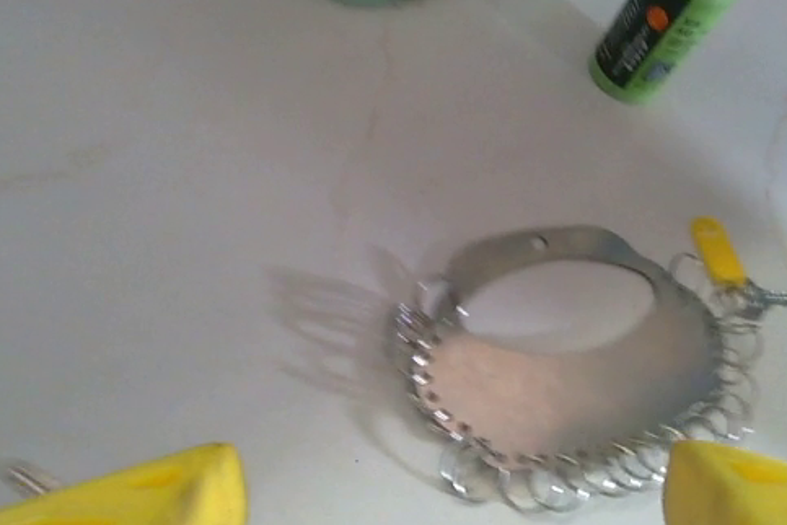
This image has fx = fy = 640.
### Is the yellow-tagged key at <716, 250> farther from the right or left edge of the photo?
A. right
B. left
B. left

### If each half of the frame held a separate inventory, which half's inventory, left or right, would be missing the yellow-tagged key at <716, 250>?
A. left
B. right
A. left

